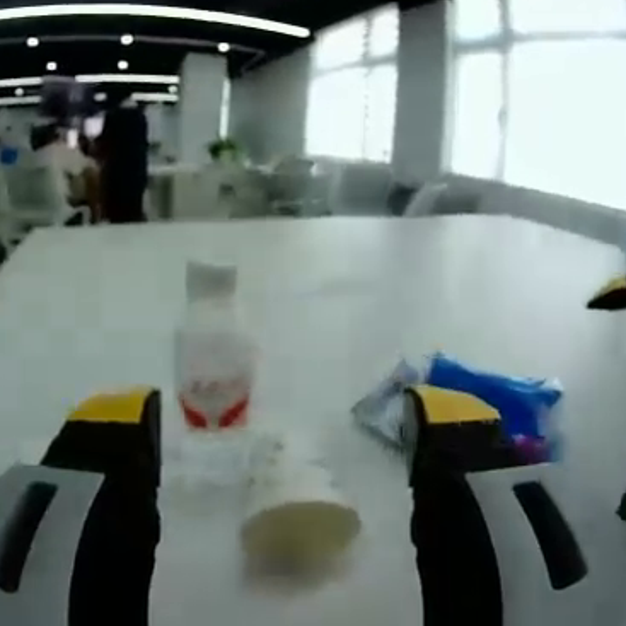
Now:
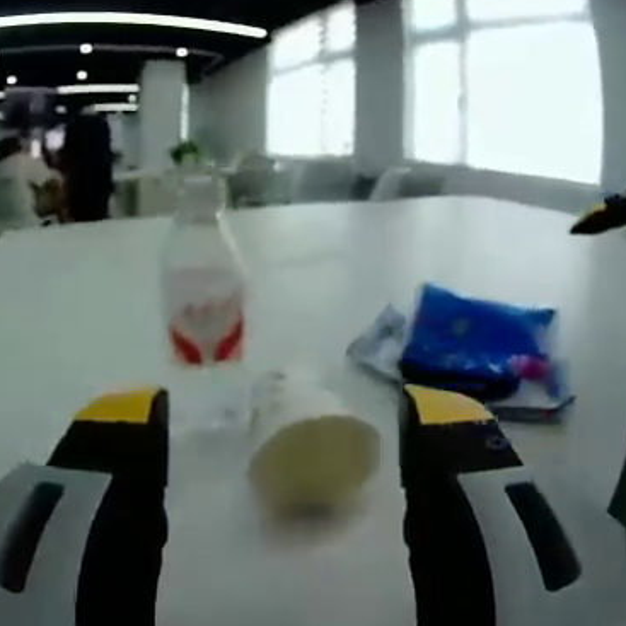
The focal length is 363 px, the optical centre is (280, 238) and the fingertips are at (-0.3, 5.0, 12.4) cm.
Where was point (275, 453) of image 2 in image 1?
[264, 524]
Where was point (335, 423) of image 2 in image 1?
[319, 507]
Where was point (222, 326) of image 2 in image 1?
[227, 400]
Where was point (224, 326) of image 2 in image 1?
[229, 400]
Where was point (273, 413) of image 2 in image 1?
[266, 487]
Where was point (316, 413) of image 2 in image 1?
[302, 497]
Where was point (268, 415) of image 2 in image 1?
[261, 486]
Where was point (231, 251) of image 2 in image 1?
[242, 323]
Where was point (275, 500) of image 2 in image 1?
[263, 558]
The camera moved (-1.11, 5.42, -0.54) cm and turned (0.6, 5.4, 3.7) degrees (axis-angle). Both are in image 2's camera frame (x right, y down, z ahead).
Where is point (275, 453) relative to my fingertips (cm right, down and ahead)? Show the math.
In image 1: (264, 524)
Lens distortion: too large to triangulate
Depth ≈ 15.6 cm
Right of the camera ≈ -0.2 cm
Down from the camera ≈ 10.6 cm
Offset = (right, down, depth) − fingertips = (-0.2, 10.6, 15.6) − (-0.3, 5.0, 12.4) = (0.1, 5.6, 3.2) cm
Is that point where the fingertips would close? no
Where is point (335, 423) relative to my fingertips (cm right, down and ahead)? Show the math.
In image 1: (319, 507)
Lens distortion: too large to triangulate
Depth ≈ 16.0 cm
Right of the camera ≈ 2.7 cm
Down from the camera ≈ 9.1 cm
Offset = (right, down, depth) − fingertips = (2.7, 9.1, 16.0) − (-0.3, 5.0, 12.4) = (3.0, 4.1, 3.6) cm
Is that point where the fingertips would close? no
